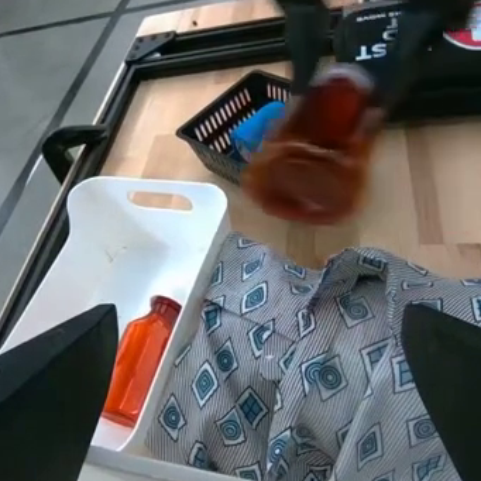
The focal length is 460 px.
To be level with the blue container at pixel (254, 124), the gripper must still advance 32.6 centimeters.
